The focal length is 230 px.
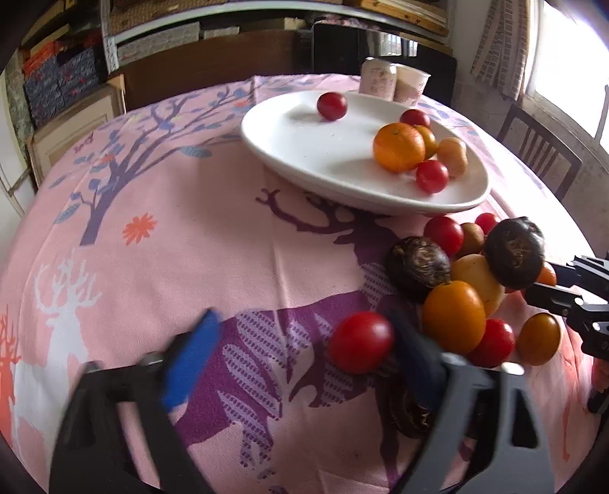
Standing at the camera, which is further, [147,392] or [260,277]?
[260,277]

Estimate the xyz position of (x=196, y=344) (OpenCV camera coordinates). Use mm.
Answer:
(-42, 38, 83)

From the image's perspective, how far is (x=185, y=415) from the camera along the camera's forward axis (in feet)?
0.278

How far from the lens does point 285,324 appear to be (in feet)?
0.392

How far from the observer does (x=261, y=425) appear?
0.087 metres

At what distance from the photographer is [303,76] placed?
0.455 meters

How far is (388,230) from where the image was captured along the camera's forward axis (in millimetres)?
161

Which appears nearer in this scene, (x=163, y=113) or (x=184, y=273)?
(x=184, y=273)

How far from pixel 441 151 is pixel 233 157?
20.8 centimetres

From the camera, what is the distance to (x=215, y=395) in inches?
3.72

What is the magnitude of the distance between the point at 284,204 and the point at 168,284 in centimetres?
9.9

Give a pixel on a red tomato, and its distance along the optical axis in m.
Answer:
(361, 342), 0.093 m

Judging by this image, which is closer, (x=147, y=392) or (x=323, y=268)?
(x=147, y=392)

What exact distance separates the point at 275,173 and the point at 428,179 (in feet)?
0.427

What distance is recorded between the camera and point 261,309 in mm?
124

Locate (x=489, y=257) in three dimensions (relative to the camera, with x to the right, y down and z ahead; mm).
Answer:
(108, 4, 103)

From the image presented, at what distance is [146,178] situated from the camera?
19.5 centimetres

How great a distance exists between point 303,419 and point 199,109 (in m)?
0.432
